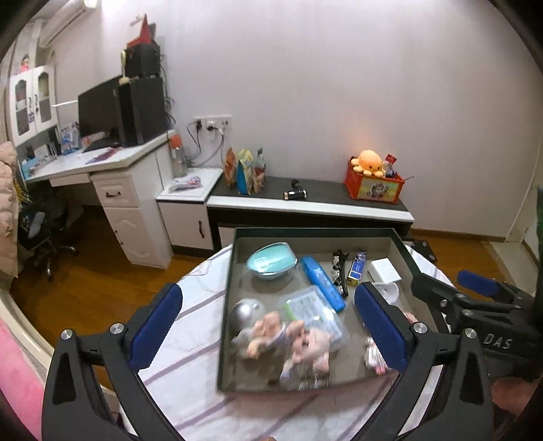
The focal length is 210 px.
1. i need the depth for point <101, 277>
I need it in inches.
Its depth is about 42 inches.
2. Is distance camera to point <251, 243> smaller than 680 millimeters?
yes
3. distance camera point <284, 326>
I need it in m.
About 0.17 meters from the camera.
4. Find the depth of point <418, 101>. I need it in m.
It's 0.89 meters away.
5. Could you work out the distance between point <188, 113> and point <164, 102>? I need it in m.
About 0.18 meters, straight-line.
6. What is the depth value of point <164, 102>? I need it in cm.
Roughly 99 centimeters.
